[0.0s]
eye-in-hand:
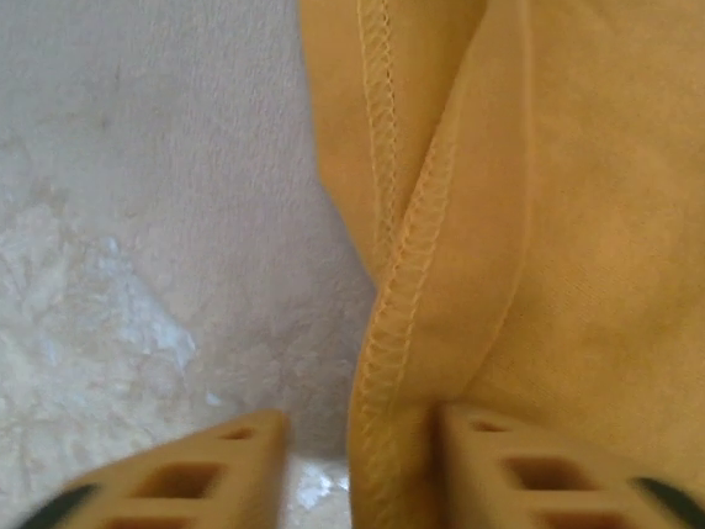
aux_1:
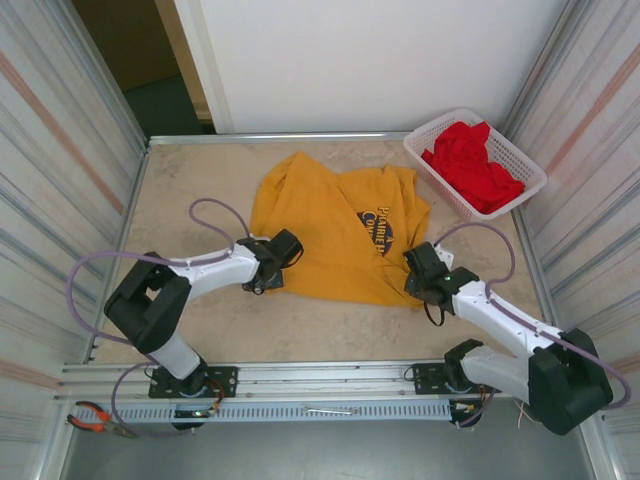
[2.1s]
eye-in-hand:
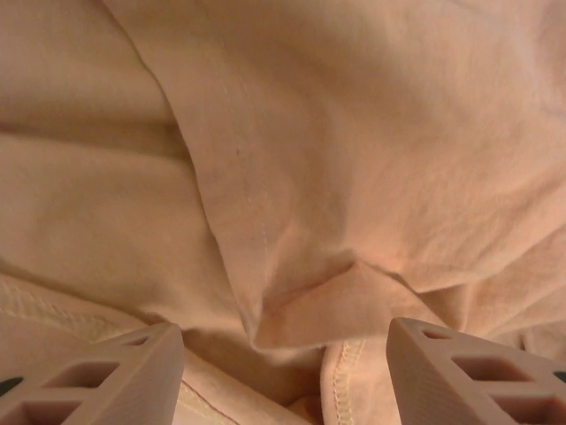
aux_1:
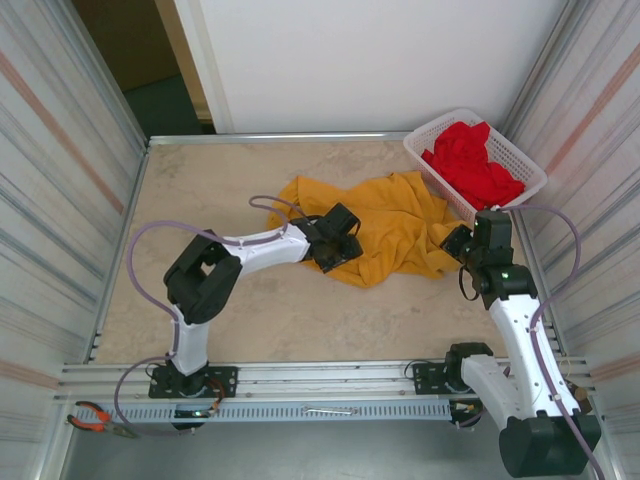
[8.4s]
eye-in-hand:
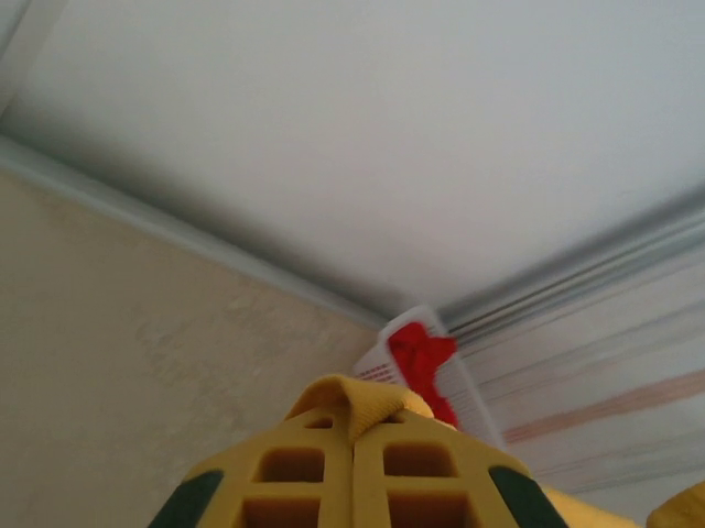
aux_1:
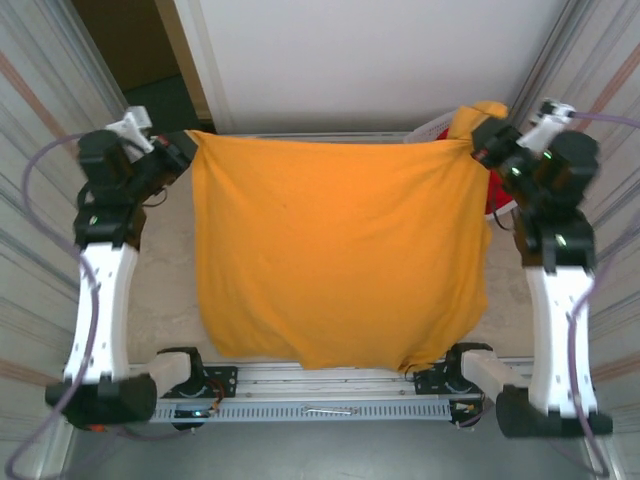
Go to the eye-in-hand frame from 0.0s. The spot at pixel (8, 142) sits five inches from the camera.
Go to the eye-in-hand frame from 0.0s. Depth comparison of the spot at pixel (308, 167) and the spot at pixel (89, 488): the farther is the spot at pixel (308, 167).
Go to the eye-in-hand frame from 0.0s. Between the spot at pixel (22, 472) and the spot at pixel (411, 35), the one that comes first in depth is the spot at pixel (411, 35).
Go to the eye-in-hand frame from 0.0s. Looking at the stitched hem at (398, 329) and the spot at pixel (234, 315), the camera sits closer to the stitched hem at (398, 329).
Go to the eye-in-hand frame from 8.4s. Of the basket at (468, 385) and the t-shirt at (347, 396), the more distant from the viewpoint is the basket.
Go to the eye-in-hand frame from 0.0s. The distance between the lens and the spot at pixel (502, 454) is three inches.
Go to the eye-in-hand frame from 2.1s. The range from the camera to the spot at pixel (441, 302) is six inches.
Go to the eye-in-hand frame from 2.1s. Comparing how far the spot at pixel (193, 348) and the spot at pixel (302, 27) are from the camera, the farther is the spot at pixel (193, 348).
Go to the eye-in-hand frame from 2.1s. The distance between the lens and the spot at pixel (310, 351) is five inches.
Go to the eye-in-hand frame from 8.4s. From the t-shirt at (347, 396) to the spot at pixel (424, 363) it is thirty-two inches.
